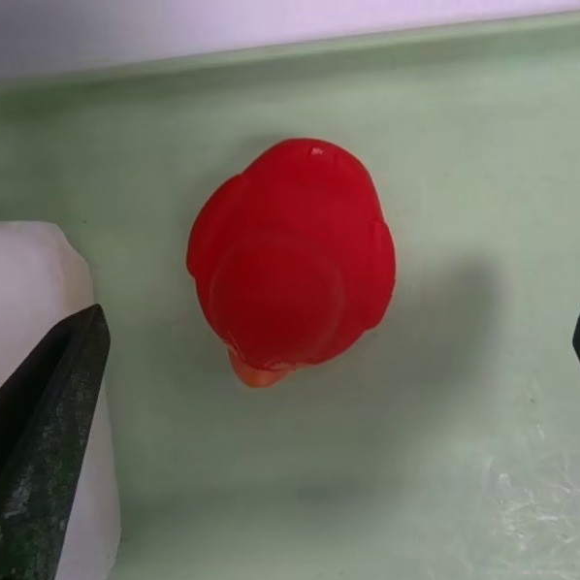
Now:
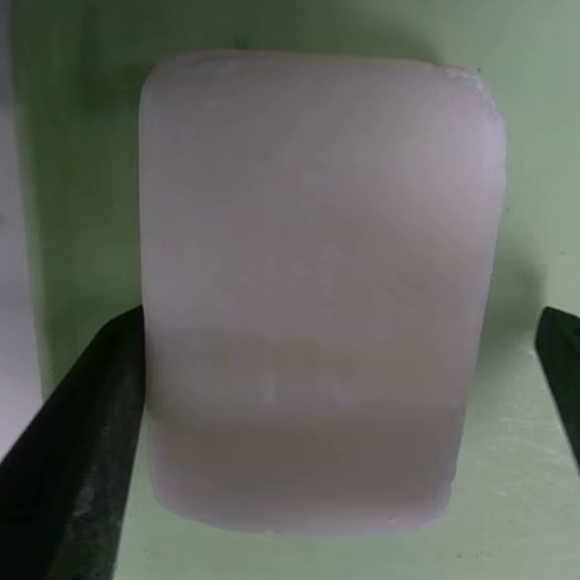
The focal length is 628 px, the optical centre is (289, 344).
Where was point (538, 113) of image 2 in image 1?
[141, 243]
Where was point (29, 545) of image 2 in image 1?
on the gripper
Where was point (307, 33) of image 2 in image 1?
out of view
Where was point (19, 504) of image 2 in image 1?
on the gripper
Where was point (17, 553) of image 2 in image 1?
on the gripper
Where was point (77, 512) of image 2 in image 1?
on the gripper
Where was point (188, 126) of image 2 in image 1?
out of view
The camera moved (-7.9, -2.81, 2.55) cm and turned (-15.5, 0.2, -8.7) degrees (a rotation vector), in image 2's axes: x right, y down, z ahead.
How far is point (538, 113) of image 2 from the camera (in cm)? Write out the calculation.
Same point in image 1: (141, 243)
Lens distortion: small
Corrected for the turn = (141, 243) rotated by (15.5, -0.2, 8.7) degrees = (157, 32)
Parallax in x = 157 - 538 = -381 px
Pixels from centre = 157 - 289 = -132 px
Depth = (focal length * move right - pixels from centre * move ahead) / parallax = (628 * (-7.9) - (-132) * 2.55) / (-381) = (-4961.2 - (-336.6)) / (-381) = -4624.6 / (-381) = 12.1 cm
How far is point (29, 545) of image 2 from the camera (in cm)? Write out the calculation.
Same point in image 1: it moves with the camera, so can't triangulate
Depth ~ 7.1 cm
